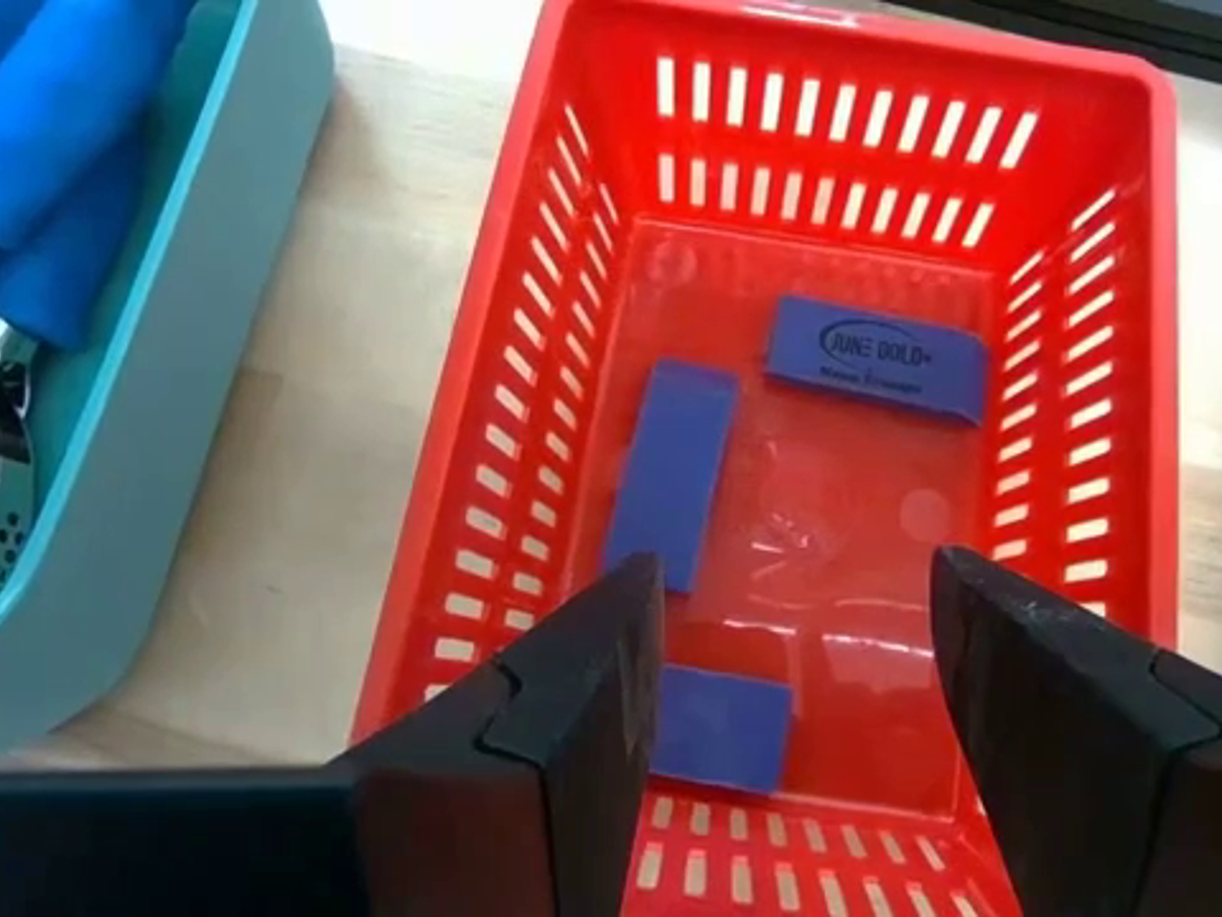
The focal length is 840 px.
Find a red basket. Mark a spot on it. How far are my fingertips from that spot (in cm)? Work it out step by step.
Where the fingertips would meet: pixel (814, 599), depth ≈ 10.9 cm
Red basket: pixel (1121, 80), depth ≈ 15.3 cm
Ahead = object depth − fingertip depth = 15.3 − 10.9 = 4.4 cm
Right of the fingertips ≈ 6.1 cm
Down from the fingertips ≈ -8.8 cm
Straight-line distance = √(ahead² + right² + down²) = √(4.4² + 6.1² + (-8.8)²) = 11.6 cm
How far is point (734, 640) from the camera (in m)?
0.17
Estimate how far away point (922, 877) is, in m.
0.14
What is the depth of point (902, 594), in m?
0.18
